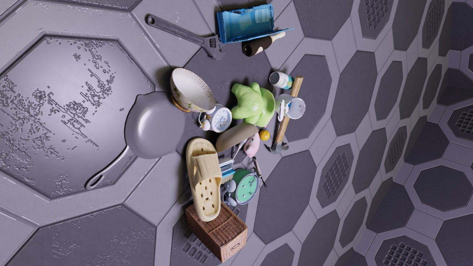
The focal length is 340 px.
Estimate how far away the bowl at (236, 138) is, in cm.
109.2
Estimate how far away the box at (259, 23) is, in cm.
100.6
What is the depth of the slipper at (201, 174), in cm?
103.8
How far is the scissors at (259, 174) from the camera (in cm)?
125.2
